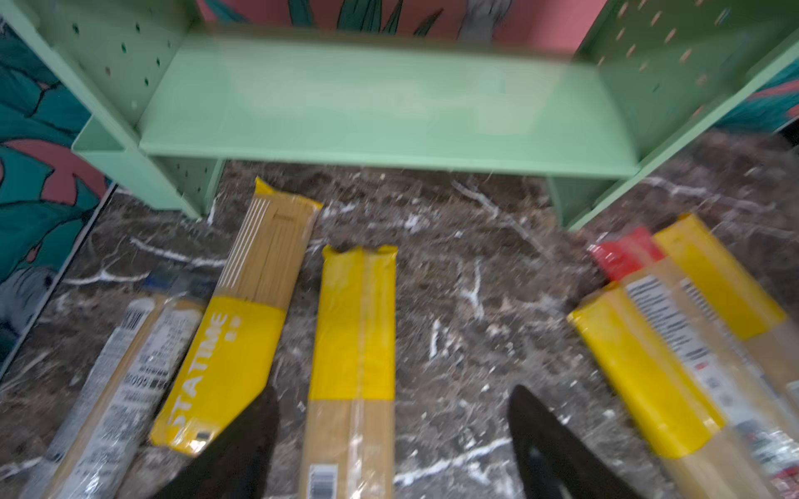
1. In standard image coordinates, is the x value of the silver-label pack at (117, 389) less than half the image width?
yes
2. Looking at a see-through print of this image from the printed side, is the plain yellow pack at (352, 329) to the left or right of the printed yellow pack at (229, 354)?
right
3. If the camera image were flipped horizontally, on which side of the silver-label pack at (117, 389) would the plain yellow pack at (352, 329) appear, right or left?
left
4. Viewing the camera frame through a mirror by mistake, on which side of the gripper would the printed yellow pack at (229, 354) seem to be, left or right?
right
